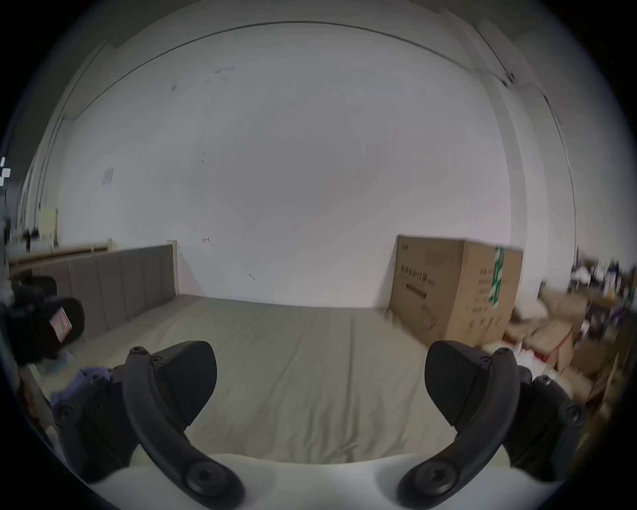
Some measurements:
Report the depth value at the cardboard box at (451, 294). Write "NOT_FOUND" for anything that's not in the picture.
63.0 cm.
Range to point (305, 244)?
114.1 cm.
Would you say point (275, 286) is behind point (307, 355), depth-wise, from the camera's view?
Yes.
